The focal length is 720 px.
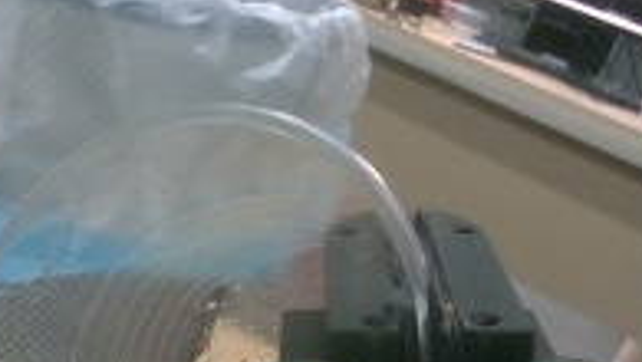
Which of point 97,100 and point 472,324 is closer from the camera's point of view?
point 472,324

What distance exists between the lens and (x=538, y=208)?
148.9 cm

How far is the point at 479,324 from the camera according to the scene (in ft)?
0.26

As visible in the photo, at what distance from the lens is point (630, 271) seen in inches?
56.68

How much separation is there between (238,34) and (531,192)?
137.3cm

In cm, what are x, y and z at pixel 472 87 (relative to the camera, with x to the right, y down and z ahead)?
(31.0, -19.0, 146.8)

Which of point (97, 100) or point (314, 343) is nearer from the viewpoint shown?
point (314, 343)

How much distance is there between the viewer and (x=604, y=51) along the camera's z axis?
68.34 inches

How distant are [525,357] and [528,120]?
1.44 metres

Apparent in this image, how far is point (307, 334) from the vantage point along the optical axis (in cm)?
8.5

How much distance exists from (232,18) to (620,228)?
1.39 metres

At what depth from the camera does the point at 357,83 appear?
9.97 inches

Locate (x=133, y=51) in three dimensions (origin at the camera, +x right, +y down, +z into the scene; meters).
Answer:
(-0.048, -0.033, 0.188)

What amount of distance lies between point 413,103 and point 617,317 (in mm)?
622

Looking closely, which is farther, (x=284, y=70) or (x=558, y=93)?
(x=558, y=93)

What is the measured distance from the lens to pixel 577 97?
4.824 feet

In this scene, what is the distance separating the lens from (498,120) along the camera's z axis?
148.1cm
